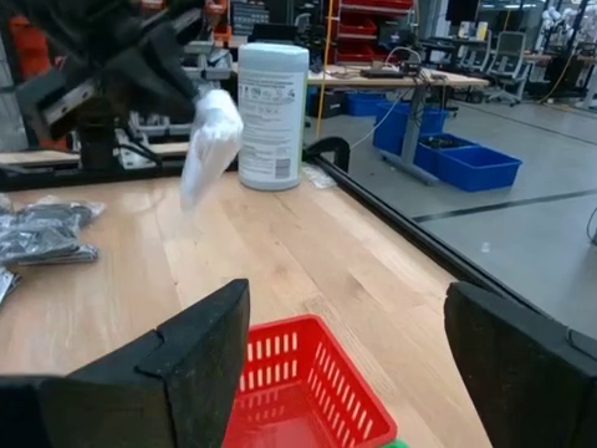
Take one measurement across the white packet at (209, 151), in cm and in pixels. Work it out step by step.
Real span ≈ 3.4 cm
Edges: (189, 147), (234, 156)
Span in the image = √((234 - 189)² + (156 - 147)²) = 46 px
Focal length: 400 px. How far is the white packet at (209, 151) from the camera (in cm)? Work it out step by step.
Depth = focal length × real span / span in the image = 400 × 3.4 / 46 = 29.6 cm
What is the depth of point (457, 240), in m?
2.312
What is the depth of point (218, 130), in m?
0.292
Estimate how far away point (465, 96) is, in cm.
556.9
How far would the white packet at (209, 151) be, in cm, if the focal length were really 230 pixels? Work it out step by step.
Depth = focal length × real span / span in the image = 230 × 3.4 / 46 = 17.0 cm
